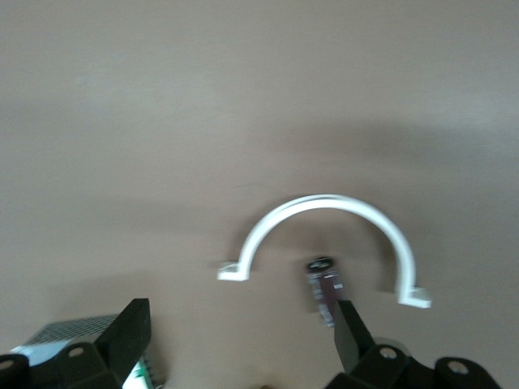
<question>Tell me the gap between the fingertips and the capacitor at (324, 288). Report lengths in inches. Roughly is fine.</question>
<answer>Approx. 6 in.</answer>
